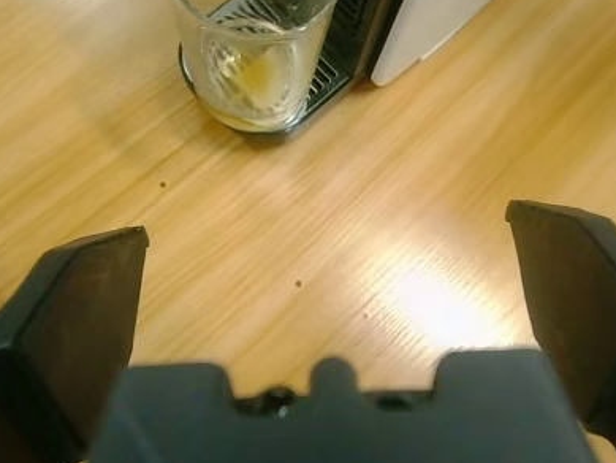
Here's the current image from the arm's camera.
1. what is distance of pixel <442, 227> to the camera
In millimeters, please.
294
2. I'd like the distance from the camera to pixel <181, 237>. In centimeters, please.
26.9
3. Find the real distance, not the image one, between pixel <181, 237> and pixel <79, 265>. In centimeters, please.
17.9
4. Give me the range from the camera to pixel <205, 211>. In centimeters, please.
27.5
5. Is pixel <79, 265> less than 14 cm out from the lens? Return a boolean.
true
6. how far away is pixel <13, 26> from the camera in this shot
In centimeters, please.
28.9
